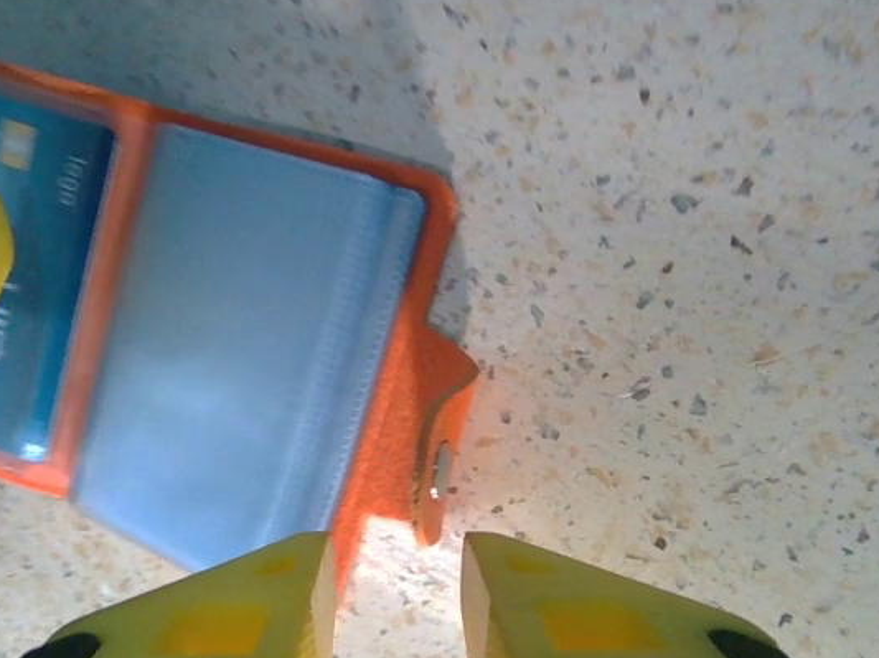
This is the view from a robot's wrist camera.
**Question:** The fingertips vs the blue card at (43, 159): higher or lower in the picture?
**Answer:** Lower

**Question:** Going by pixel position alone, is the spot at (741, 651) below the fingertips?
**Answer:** Yes

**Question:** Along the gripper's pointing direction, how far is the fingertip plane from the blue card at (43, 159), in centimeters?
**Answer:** 9.0 cm

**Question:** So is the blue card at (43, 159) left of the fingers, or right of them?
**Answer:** Left

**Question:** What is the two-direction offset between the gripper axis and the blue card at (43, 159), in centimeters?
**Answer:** Left: 8.6 cm, up: 4.0 cm

